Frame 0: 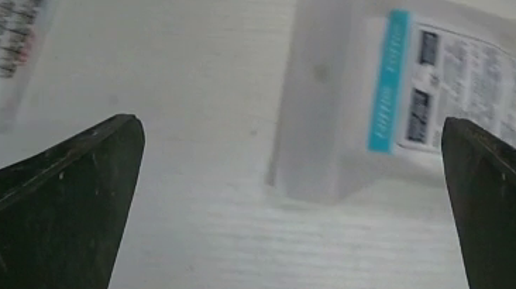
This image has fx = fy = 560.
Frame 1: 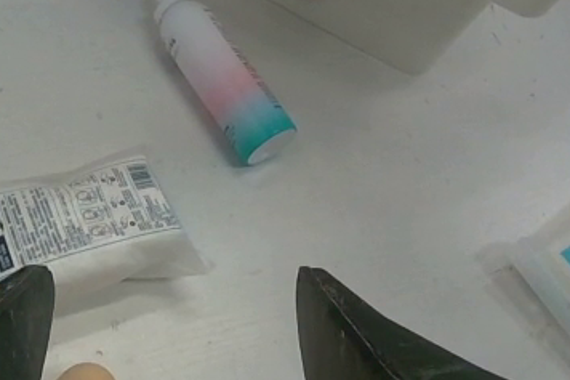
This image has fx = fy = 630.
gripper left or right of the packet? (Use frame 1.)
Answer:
right
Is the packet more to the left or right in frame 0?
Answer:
right
